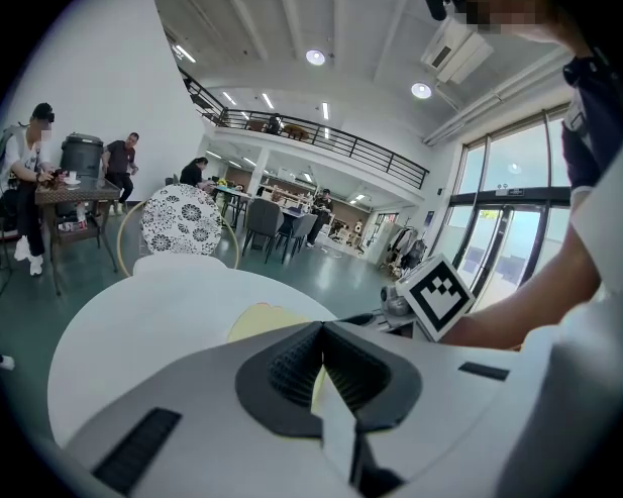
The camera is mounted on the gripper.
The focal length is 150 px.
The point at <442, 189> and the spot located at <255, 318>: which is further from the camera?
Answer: the point at <442, 189>
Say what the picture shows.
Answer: A wide-angle view from a gripper over a white table in a bright, high-ceilinged room, with several people, tables and chairs in the background and a person's arm on the right.
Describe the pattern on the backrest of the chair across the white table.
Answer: black floral print on white
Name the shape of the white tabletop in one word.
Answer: round
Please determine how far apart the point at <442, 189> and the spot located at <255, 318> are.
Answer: 4.88 meters
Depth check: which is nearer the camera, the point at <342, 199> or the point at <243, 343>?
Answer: the point at <243, 343>
